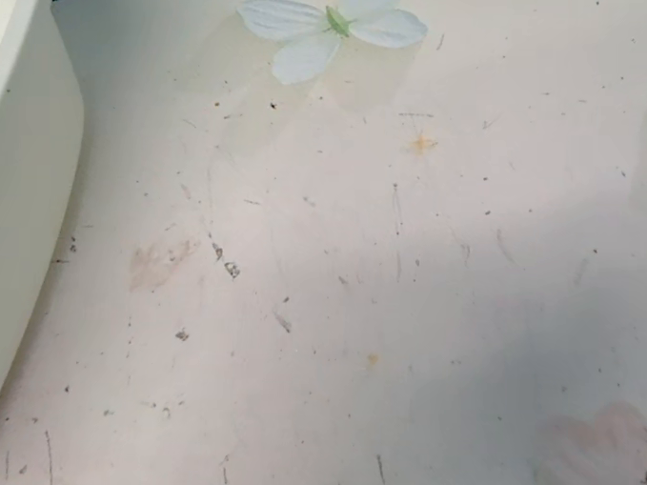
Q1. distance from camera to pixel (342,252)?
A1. Close to 284 millimetres.

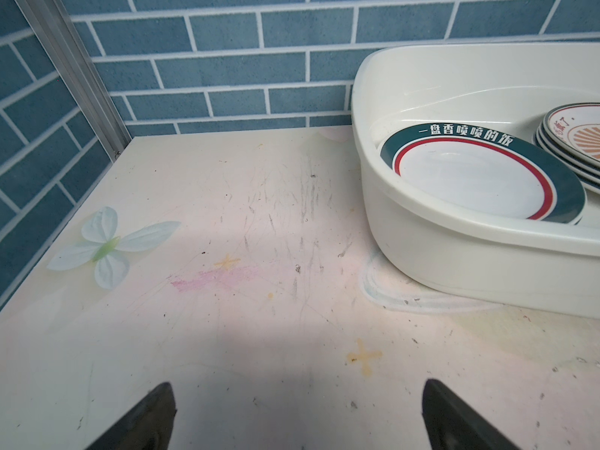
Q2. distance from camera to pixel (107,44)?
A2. Close to 353 millimetres.

